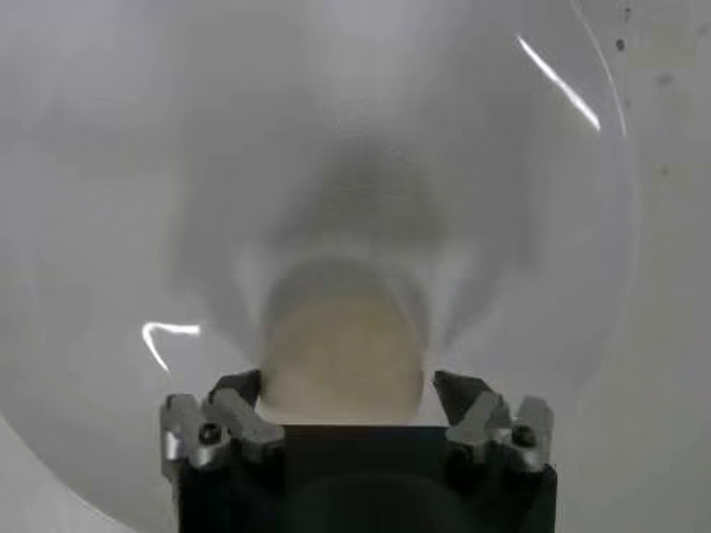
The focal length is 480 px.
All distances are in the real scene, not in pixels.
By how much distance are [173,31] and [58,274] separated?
0.12 metres

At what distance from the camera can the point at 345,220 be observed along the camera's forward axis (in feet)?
0.77

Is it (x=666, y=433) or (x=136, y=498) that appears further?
(x=666, y=433)

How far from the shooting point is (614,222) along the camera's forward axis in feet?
0.79

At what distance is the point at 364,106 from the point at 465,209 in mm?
71

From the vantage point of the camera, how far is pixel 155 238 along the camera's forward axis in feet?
0.72

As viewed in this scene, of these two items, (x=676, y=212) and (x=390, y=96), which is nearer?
(x=390, y=96)

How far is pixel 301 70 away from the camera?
0.22 meters

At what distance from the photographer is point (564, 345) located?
0.25m

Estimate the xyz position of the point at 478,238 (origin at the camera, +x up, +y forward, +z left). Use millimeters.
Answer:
(14, 242, -61)

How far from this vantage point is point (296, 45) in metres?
0.22

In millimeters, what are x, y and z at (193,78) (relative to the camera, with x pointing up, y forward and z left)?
(86, 213, 75)

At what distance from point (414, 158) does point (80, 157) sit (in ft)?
0.51

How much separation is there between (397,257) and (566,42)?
0.12 meters

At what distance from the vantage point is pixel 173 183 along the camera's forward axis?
0.22 metres

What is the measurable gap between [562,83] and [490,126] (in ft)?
0.12

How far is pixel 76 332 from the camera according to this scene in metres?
0.21

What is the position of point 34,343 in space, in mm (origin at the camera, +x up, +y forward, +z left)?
(-35, 207, 147)

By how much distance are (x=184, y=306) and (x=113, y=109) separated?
9.6 cm

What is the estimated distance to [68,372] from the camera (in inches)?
8.28

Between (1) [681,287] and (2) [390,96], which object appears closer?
(2) [390,96]
